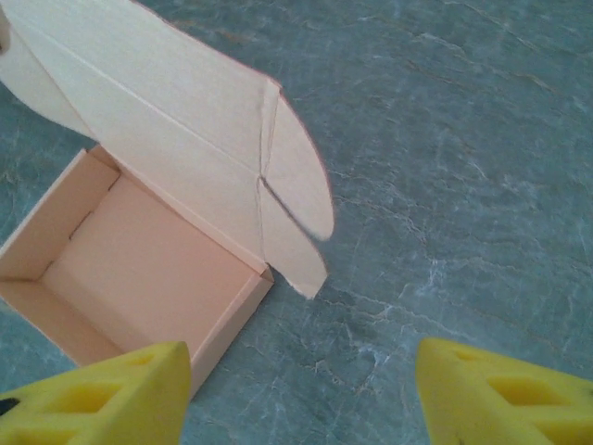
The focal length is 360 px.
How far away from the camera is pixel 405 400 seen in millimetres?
228

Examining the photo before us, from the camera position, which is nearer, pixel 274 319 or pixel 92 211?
pixel 274 319

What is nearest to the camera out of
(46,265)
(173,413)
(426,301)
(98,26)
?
(173,413)

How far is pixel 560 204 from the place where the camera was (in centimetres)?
24.9

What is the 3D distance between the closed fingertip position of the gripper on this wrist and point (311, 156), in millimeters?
54

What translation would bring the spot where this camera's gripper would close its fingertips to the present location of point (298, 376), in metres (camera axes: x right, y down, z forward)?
(-0.001, 0.068, 0.144)

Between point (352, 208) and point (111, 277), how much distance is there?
0.599 feet

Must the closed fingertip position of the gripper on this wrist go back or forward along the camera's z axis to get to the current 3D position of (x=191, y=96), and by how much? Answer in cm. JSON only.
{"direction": "forward", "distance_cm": 2.5}

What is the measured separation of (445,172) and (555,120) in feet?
0.299

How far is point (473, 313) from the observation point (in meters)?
0.237

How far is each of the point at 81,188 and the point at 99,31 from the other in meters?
0.162

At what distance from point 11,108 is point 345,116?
0.284 meters

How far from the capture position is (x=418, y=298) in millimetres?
243

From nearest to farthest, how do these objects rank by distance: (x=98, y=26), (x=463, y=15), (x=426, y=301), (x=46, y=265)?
(x=98, y=26) → (x=426, y=301) → (x=46, y=265) → (x=463, y=15)

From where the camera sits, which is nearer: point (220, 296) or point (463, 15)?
point (220, 296)

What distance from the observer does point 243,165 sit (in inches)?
5.08

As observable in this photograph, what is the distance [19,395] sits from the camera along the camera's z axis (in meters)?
0.066

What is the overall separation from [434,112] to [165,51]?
219 millimetres

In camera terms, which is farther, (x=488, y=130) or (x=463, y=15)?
(x=463, y=15)

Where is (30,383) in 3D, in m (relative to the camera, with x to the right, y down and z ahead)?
(-0.189, 0.115, 0.251)

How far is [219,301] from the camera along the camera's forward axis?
252mm

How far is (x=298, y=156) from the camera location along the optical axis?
0.105 m

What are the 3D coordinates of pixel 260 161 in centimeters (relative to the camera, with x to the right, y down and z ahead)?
(-1.3, -1.9, 12.0)

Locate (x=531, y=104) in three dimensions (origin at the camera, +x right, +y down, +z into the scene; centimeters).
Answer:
(17.3, -8.6, 26.8)

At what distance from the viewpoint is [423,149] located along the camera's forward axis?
0.267 metres

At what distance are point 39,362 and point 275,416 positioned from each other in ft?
0.565

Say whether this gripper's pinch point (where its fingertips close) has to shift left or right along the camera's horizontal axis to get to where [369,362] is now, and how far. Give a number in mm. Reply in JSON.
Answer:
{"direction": "right", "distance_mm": 45}
